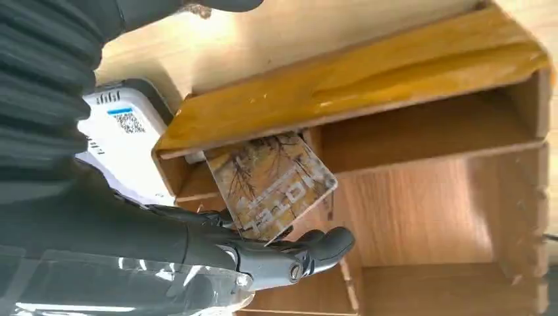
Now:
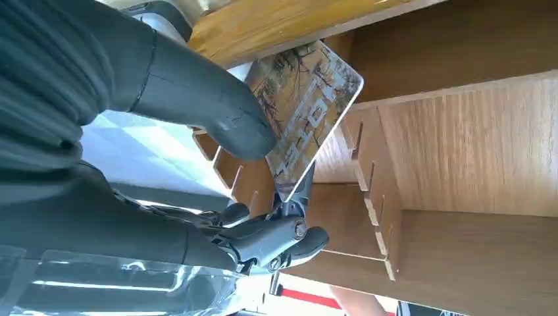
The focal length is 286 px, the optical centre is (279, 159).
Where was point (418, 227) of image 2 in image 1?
[378, 282]
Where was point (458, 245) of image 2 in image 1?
[413, 295]
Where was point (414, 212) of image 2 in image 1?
[373, 269]
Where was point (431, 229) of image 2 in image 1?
[389, 283]
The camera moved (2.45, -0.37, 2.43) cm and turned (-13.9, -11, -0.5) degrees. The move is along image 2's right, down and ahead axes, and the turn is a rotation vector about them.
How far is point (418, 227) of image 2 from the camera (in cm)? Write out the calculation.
Match in image 1: (378, 282)
Lens distortion: small
With the camera's turn undone = (378, 282) rotated by (13.9, 11, 0.5) degrees = (434, 214)
Parallax in x = 434 - 418 = 16 px
Pixels from centre = 434 - 279 = 155 px
Depth = (focal length * move right - pixels from centre * move ahead) / parallax = (286 * 2.45 - 155 * 2.43) / 16 = (700.7 - 376.65) / 16 = 324.05 / 16 = 20.3 cm
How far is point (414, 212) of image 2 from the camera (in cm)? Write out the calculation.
Match in image 1: (373, 269)
Lens distortion: small
With the camera's turn undone = (373, 269) rotated by (13.9, 11, 0.5) degrees = (430, 201)
Parallax in x = 430 - 414 = 16 px
Pixels from centre = 430 - 279 = 151 px
Depth = (focal length * move right - pixels from centre * move ahead) / parallax = (286 * 2.45 - 151 * 2.43) / 16 = (700.7 - 366.93) / 16 = 333.77 / 16 = 20.9 cm
